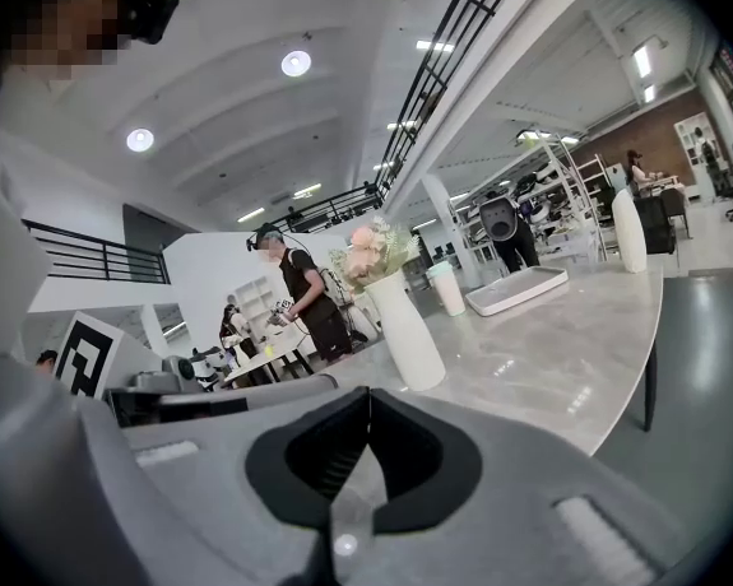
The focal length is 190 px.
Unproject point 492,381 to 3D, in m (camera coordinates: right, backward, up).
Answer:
(0.223, -0.288, -0.157)

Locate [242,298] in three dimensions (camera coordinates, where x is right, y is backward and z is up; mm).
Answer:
(-2481, -3483, -114)

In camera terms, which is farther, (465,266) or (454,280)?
(465,266)

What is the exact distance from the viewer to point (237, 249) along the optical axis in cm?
348.9

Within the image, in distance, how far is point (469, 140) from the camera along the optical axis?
109.22 inches

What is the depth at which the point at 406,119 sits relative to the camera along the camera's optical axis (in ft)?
10.831

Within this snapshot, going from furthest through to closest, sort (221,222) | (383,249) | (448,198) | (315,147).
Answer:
(221,222), (315,147), (448,198), (383,249)

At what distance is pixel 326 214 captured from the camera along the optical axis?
223.20 inches

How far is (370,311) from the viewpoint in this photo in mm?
3745

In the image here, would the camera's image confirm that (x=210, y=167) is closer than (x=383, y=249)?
No

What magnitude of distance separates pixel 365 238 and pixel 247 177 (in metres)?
7.758

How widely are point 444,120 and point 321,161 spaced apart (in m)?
5.812

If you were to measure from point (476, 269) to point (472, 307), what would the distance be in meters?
3.129

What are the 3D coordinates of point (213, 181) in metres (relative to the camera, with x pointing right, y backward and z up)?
(-5.019, -4.818, 3.669)

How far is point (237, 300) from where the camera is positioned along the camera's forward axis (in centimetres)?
345.6

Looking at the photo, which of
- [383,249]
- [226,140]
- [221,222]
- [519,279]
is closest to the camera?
[383,249]

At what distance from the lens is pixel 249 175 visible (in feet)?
18.002

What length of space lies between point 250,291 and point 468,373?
13.334 ft

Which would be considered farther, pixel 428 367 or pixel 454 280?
pixel 454 280

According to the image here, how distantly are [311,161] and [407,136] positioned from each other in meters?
4.475

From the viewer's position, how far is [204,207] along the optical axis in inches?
218.86

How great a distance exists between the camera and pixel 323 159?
6.486m

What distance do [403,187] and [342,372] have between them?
15.008 feet
